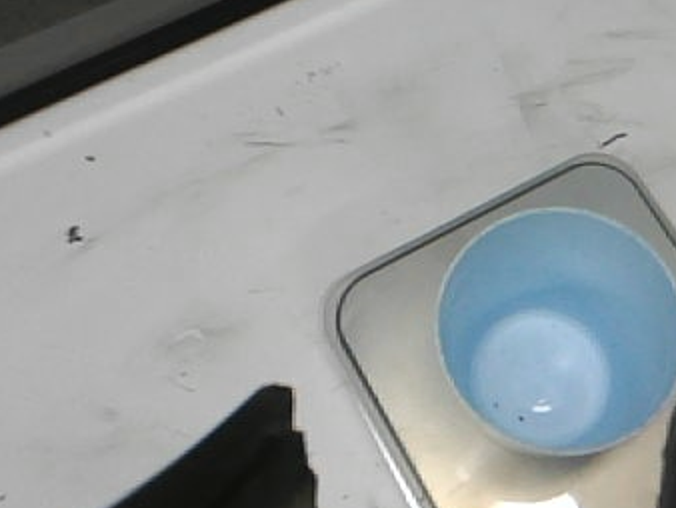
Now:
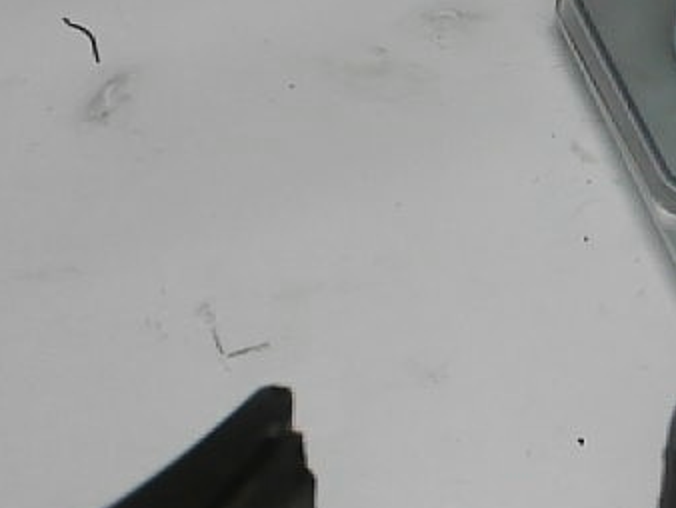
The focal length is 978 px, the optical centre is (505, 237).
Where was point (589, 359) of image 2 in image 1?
out of view
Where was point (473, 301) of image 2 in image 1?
out of view
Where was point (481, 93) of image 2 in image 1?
hidden
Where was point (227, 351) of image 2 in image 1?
out of view
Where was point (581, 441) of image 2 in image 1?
out of view
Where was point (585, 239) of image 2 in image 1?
out of view
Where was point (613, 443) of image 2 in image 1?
out of view
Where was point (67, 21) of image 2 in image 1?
out of view
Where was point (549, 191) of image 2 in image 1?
out of view
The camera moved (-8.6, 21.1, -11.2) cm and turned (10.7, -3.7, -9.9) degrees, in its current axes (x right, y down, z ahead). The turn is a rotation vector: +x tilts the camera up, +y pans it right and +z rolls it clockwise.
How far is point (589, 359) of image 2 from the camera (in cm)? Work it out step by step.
In image 1: out of view, so can't triangulate
Estimated depth ≈ 41.7 cm
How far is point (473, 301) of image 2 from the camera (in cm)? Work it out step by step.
In image 1: out of view, so can't triangulate
Estimated depth ≈ 42.8 cm
